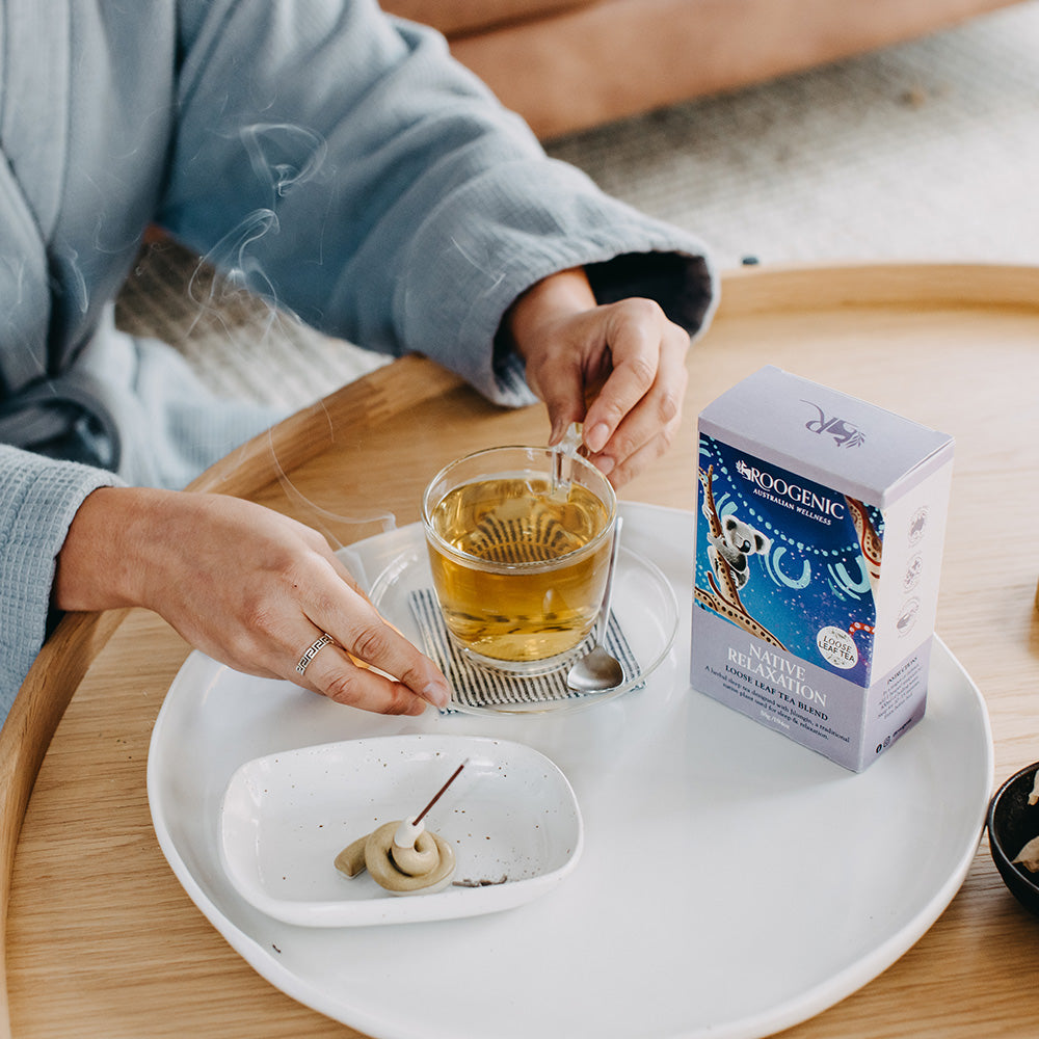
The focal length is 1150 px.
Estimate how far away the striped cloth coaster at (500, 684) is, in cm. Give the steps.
Edge pixels: (424, 648), (643, 682)
Physical size ~ 13.5 cm
Apparent size = sqrt((643 - 424)**2 + (682 - 648)**2) = 222 px
Distance = focal length * physical size / apparent size = 1150 * 13.5 / 222 = 69.9 cm
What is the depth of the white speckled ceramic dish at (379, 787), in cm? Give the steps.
Edge pixels: (221, 842), (582, 816)
Physical size ~ 18.7 cm
Apparent size = sqrt((582 - 221)**2 + (842 - 816)**2) = 362 px
Distance = focal length * physical size / apparent size = 1150 * 18.7 / 362 = 59.4 cm
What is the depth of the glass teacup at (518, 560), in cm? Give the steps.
Edge pixels: (521, 446), (521, 675)
Physical size ~ 14.3 cm
Apparent size = 675 - 446 = 229 px
Distance = focal length * physical size / apparent size = 1150 * 14.3 / 229 = 71.8 cm
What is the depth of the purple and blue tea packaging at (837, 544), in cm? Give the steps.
Edge pixels: (835, 390), (794, 741)
Physical size ~ 17.7 cm
Apparent size = sqrt((835 - 794)**2 + (741 - 390)**2) = 353 px
Distance = focal length * physical size / apparent size = 1150 * 17.7 / 353 = 57.7 cm
